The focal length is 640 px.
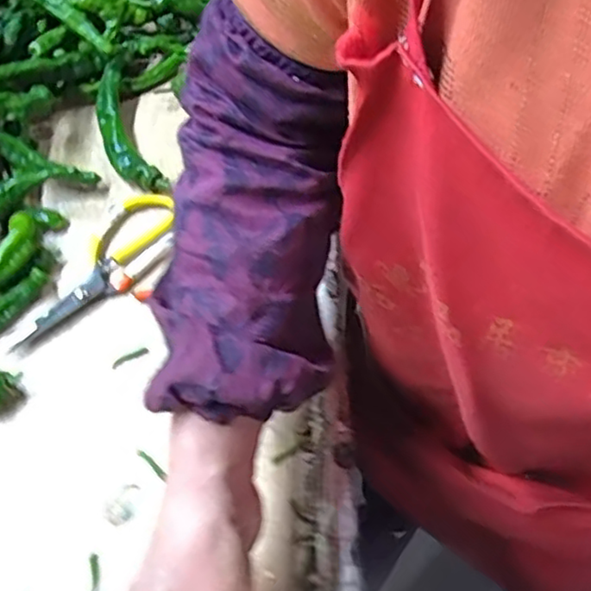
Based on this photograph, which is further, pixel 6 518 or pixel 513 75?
pixel 6 518

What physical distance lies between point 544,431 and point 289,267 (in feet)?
0.535

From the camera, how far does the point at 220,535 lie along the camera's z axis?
324 mm

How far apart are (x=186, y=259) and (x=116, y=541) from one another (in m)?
0.209

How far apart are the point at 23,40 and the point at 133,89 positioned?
10.3 cm

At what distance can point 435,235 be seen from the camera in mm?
262

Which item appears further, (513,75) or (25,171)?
(25,171)

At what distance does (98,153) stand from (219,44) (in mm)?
341

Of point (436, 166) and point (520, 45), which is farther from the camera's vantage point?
point (436, 166)

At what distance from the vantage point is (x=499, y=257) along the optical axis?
0.814 feet

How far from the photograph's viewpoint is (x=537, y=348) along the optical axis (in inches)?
11.05

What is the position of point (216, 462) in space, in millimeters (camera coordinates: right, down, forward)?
(-38, 82, 331)

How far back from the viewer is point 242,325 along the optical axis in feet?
1.110

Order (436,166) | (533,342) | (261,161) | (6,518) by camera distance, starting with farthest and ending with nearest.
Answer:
(6,518)
(261,161)
(533,342)
(436,166)

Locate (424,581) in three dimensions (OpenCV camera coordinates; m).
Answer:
(0.227, 0.494, 1.139)

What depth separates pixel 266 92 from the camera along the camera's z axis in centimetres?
32.0

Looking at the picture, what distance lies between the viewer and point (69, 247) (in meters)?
0.559

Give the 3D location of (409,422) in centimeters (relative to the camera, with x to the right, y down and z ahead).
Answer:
(9.3, 10.2, 52.1)

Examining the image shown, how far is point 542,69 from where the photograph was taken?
196 mm

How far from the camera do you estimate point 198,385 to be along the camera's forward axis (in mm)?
317

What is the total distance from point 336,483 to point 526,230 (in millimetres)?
258

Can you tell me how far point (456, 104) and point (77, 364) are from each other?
0.384 m

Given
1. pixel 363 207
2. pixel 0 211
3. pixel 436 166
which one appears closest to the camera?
pixel 436 166
